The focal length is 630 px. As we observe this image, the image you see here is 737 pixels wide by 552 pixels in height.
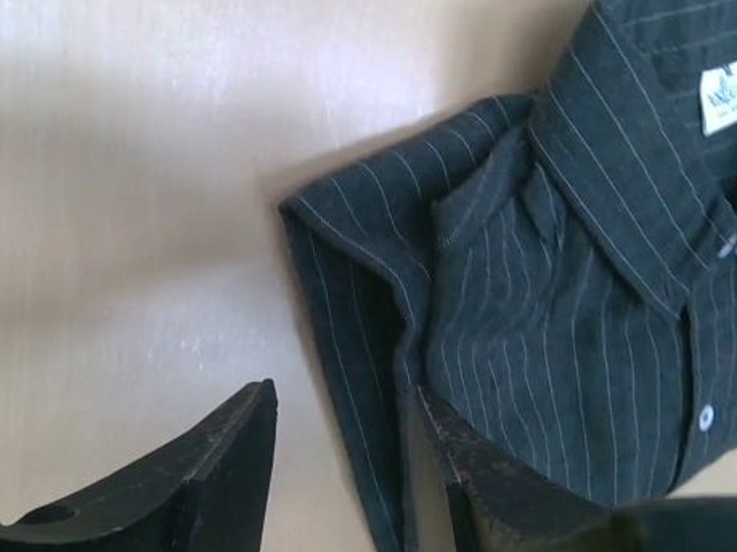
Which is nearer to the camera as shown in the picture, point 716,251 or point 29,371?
point 29,371

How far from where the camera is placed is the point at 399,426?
0.219m

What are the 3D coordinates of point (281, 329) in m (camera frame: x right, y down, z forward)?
(-0.029, 0.018, 0.207)

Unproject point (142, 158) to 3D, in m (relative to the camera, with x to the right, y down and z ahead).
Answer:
(-0.062, -0.032, 0.173)

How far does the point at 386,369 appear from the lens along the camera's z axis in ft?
0.709

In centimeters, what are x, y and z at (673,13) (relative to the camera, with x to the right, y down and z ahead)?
(9.8, -8.4, 20.8)

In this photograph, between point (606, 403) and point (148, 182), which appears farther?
point (606, 403)

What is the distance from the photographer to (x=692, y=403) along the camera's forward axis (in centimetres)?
27.2

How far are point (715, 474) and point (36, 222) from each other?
1.313ft

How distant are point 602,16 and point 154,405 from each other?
0.176 metres

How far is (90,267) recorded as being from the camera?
0.172 meters

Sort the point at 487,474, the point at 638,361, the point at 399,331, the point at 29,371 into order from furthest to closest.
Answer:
the point at 638,361 > the point at 399,331 > the point at 29,371 > the point at 487,474

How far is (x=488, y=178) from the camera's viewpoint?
7.39 inches

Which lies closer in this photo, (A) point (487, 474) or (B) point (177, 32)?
(A) point (487, 474)

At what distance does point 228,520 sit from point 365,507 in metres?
0.151

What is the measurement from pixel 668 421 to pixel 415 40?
7.68 inches

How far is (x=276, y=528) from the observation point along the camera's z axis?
224 millimetres

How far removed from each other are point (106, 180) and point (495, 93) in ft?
0.444

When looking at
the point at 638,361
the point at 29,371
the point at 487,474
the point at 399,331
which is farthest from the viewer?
the point at 638,361

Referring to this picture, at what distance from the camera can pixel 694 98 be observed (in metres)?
0.226

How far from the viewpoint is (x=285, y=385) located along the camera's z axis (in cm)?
21.2

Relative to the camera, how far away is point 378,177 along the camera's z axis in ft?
0.634

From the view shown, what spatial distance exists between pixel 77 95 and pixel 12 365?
0.241ft
